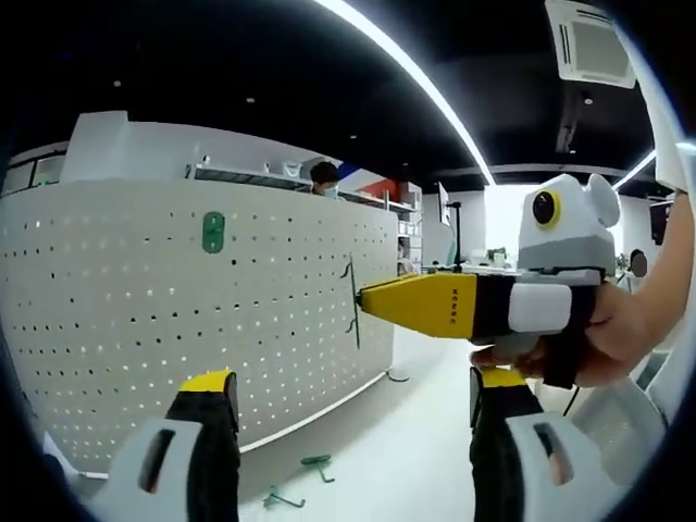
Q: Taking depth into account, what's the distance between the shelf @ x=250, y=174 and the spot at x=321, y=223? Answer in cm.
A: Approximately 227 cm.
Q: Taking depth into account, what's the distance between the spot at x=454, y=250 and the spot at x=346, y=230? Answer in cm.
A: Approximately 212 cm.
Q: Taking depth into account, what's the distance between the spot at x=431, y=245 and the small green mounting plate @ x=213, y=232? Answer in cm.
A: Approximately 523 cm.
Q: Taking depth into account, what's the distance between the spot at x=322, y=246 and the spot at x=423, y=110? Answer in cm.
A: Approximately 305 cm.
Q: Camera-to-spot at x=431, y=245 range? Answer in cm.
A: Approximately 503 cm.
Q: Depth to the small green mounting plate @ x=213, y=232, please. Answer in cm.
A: Approximately 21 cm.
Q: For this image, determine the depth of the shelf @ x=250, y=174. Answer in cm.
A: Approximately 215 cm.
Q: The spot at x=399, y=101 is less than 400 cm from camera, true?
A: Yes.
